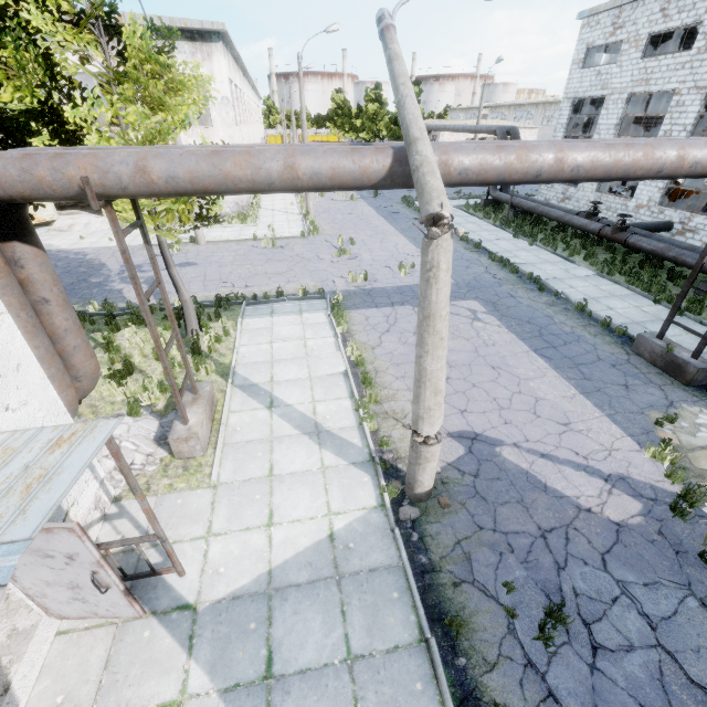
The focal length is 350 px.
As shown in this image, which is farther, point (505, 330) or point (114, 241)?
point (114, 241)

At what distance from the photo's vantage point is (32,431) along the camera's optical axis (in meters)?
3.69

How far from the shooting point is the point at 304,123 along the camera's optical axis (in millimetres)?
22125

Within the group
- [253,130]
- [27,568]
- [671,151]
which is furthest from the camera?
[253,130]

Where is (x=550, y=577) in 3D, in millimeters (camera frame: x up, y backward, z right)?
(-3310, -5230, 2918)

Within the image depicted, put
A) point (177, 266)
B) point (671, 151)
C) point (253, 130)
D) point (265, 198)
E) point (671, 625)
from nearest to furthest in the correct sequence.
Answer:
1. point (671, 625)
2. point (671, 151)
3. point (177, 266)
4. point (265, 198)
5. point (253, 130)

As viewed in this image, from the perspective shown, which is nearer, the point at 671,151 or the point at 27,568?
the point at 27,568

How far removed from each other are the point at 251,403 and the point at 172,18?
22622mm

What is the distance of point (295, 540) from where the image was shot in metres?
5.75

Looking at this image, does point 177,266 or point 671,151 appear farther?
point 177,266

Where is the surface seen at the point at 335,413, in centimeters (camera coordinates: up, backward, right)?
(-140, -823, -42)

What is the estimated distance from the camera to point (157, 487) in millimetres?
6590

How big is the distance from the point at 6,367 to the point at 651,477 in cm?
1047

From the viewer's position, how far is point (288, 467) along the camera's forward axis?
6953 mm

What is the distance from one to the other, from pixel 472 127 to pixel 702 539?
101 feet

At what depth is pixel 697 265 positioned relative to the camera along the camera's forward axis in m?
8.68

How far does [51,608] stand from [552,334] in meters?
12.8

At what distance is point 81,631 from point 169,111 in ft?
31.7

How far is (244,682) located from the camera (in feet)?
14.1

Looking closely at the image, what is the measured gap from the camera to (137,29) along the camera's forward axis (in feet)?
24.3

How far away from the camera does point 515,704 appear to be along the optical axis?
412cm

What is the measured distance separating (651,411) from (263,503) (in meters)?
8.78

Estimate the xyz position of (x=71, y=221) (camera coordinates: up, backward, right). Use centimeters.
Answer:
(857, -2295, -1833)
